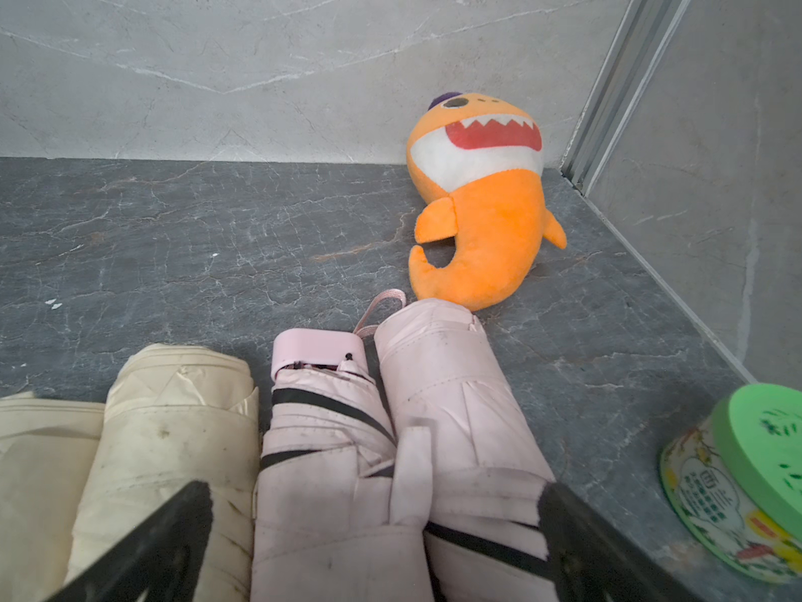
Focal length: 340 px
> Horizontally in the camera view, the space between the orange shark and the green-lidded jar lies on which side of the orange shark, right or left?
right
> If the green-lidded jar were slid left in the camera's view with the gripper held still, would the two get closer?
yes
